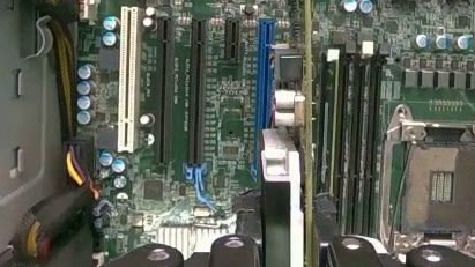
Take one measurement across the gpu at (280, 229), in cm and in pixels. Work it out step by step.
True span ~ 1.1 cm
Endpoints: (262, 230), (302, 229)
Span in the image = sqrt((302 - 262)**2 + (230 - 229)**2) = 40 px
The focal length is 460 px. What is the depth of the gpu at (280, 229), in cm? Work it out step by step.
Distance from the camera = focal length * true span / span in the image = 460 * 1.1 / 40 = 12.7 cm
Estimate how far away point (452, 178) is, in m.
0.287
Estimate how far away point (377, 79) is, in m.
0.279
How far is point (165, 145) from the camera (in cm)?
27.9
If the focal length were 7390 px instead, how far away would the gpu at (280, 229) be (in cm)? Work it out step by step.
Distance from the camera = focal length * true span / span in the image = 7390 * 1.1 / 40 = 203.2 cm
